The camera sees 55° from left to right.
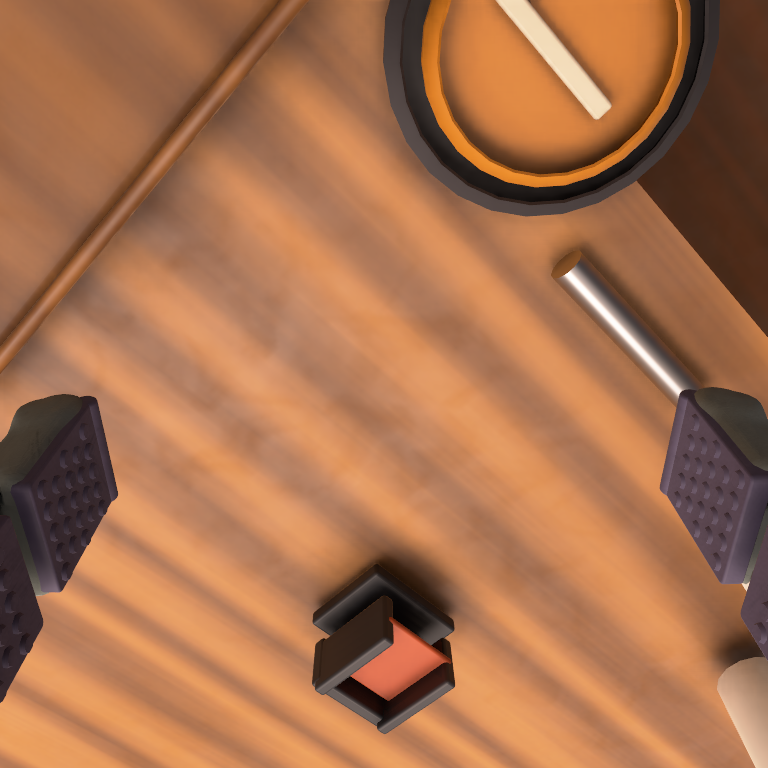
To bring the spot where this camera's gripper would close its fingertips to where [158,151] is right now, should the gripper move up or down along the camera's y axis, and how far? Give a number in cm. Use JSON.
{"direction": "up", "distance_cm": 9.2}

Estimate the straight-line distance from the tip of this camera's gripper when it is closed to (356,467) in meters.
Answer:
0.232

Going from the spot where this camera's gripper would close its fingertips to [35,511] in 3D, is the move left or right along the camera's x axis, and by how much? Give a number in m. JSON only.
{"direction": "left", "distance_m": 0.054}

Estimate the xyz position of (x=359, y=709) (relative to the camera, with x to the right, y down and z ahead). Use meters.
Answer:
(-0.013, 0.170, 0.380)

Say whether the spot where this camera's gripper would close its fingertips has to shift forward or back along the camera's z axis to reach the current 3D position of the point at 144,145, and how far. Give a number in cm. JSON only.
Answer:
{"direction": "forward", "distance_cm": 12.5}

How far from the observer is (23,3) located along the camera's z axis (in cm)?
24.4

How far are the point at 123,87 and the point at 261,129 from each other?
0.182 feet

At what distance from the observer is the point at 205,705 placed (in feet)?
1.478

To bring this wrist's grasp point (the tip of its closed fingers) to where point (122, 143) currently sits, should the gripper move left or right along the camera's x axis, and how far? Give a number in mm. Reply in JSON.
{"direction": "left", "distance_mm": 96}

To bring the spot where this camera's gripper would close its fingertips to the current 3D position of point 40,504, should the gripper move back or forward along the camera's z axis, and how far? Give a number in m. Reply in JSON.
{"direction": "back", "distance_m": 0.027}

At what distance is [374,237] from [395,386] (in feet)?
0.240

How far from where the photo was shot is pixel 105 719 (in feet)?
1.494

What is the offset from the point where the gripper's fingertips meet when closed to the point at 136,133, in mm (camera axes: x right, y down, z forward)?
(-90, -101, 123)

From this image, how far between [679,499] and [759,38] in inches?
40.95

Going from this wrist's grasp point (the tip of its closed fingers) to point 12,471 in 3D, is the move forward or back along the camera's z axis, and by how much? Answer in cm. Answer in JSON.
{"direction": "back", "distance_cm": 2.9}

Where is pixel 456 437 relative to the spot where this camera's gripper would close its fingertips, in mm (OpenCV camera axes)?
(35, 16, 221)

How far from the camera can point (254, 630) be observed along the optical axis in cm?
42.1

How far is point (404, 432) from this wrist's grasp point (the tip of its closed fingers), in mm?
220

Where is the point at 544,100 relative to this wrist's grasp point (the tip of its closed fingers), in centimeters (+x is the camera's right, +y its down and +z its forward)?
(6.0, -11.8, 13.6)

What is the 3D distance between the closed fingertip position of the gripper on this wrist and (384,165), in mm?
188
